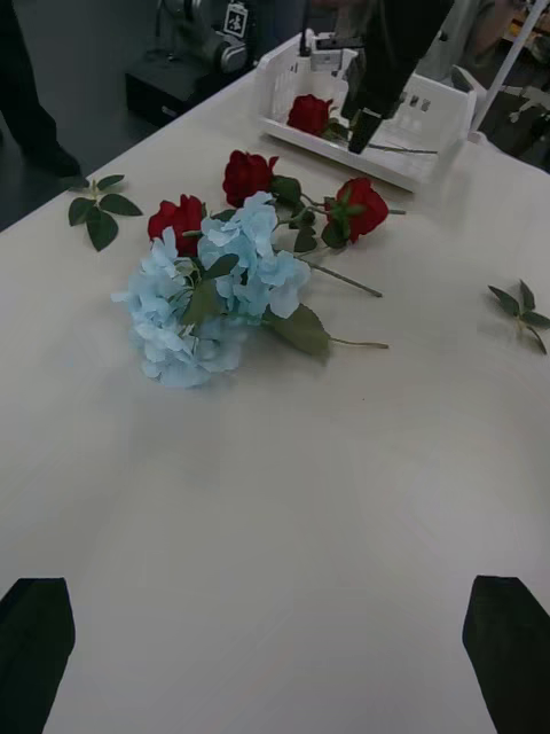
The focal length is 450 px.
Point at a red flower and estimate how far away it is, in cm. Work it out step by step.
Pixel: (243, 177)
Endpoints: (224, 176), (270, 184)
Span in pixels = √((270 - 224)² + (184 - 176)²) = 47 px
True span ≈ 6.8 cm
Depth = focal length · true span / span in pixels = 450 · 6.8 / 47 = 65.1 cm
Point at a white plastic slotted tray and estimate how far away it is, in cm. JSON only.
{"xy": [426, 112], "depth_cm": 90.2}
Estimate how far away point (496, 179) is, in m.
0.921
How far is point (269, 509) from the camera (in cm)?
40.4
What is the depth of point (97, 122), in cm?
219.4
